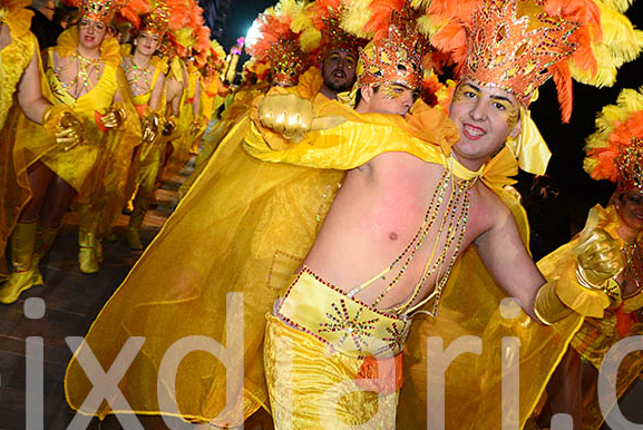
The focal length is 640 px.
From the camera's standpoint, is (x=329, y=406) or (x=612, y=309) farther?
(x=612, y=309)

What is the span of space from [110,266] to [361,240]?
522cm

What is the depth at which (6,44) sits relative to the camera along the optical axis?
398 centimetres

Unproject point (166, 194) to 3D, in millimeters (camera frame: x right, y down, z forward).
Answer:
(-2975, -413, 12510)

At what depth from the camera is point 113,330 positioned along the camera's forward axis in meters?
3.08

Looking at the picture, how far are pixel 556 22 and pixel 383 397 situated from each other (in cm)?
164

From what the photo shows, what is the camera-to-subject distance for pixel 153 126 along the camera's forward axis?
6.29 m

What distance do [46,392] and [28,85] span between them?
1932 mm

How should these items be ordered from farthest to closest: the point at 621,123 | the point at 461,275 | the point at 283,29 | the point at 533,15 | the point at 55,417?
1. the point at 283,29
2. the point at 621,123
3. the point at 55,417
4. the point at 461,275
5. the point at 533,15

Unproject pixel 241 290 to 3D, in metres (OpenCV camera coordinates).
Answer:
(-0.36, 0.34, 2.99)

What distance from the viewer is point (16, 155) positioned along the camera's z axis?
17.1 feet

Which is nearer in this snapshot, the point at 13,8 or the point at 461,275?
the point at 461,275

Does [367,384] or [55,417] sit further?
[55,417]

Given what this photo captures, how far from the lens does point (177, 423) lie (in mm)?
4131

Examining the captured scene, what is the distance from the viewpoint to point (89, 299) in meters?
5.91

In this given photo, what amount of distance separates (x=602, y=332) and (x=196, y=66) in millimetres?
9822

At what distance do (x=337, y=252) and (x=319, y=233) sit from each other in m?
0.17

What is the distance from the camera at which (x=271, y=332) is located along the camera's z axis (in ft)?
8.58

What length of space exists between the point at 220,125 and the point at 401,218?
5.79 meters

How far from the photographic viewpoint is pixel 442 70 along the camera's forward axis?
3.37m

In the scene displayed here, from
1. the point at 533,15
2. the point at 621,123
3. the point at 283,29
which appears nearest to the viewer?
the point at 533,15

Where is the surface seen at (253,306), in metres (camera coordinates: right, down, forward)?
(-0.31, 0.42, 2.99)

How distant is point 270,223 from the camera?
2.98 metres
